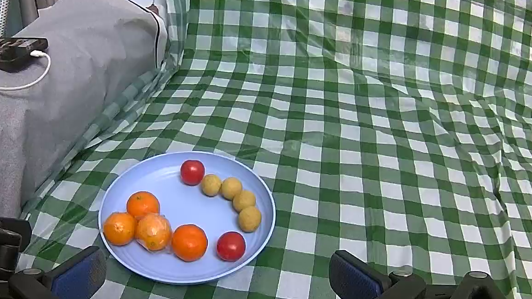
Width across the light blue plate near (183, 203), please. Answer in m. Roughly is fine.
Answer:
0.20 m
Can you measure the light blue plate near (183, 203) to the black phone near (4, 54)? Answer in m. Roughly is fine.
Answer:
0.32 m
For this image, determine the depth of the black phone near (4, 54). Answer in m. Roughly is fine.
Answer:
0.38 m
